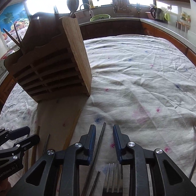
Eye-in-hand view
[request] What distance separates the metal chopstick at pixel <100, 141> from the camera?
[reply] 116 mm
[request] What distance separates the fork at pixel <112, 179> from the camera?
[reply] 79 mm
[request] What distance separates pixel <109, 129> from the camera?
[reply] 124 mm
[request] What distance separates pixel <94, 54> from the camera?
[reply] 272 mm
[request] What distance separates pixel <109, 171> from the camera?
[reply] 88 mm
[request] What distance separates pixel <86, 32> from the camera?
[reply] 1020 mm
